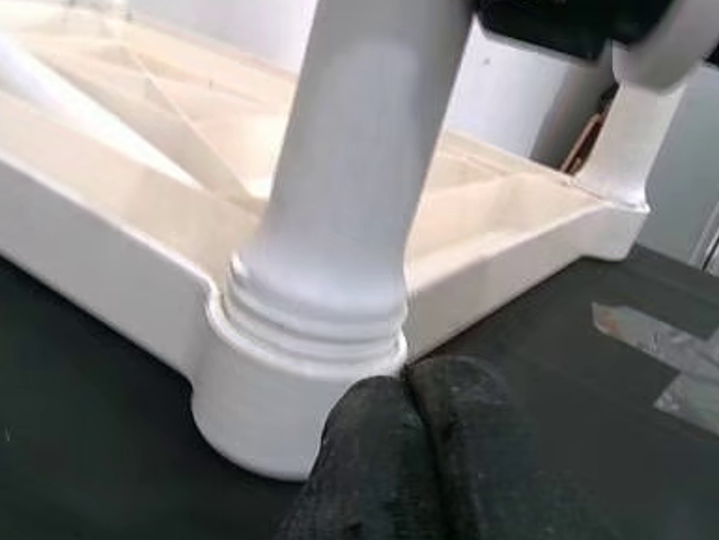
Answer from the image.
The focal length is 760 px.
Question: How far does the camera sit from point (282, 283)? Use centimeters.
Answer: 17.9cm

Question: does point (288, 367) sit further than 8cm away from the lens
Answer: yes

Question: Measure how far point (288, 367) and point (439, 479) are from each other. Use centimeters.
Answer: 11.6cm

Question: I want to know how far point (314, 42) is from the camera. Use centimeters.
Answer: 16.3cm

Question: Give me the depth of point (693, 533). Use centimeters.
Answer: 24.8cm

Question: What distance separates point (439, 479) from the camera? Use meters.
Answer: 0.070m

